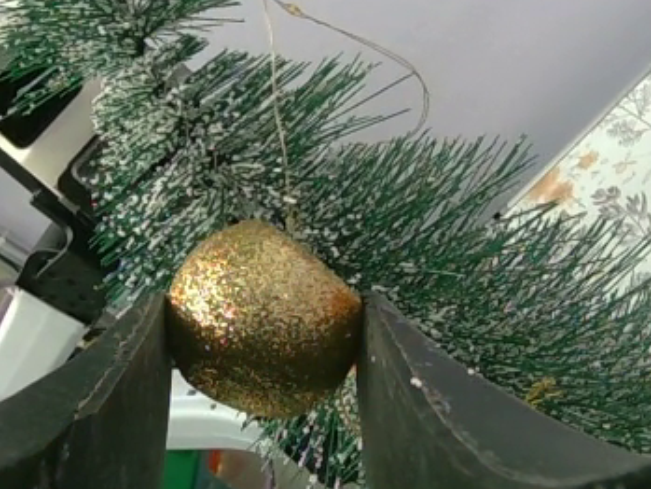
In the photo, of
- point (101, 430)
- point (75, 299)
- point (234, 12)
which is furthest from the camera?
point (234, 12)

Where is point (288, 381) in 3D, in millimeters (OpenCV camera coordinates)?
(-7, 24, 132)

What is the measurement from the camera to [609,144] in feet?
2.053

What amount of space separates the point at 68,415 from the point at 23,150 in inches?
9.86

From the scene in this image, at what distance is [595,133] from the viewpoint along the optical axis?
2.137 feet

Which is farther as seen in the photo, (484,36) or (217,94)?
(484,36)

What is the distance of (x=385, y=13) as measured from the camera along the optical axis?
693 mm

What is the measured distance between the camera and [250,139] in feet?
0.602

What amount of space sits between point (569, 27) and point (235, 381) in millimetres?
660

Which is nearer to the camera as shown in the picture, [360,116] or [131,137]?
[131,137]

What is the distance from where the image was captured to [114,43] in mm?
185

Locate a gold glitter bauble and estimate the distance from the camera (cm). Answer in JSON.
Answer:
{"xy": [265, 320], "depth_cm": 12.9}

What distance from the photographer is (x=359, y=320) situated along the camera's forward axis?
13.8cm

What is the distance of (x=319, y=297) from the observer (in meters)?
0.136

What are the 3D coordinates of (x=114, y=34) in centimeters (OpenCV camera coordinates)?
(-5.5, -5.5, 18.5)

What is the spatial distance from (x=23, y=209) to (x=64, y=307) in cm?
39.7

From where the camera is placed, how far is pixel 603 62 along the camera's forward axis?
71.4 cm

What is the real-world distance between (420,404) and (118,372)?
0.039 metres

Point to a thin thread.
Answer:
(271, 38)
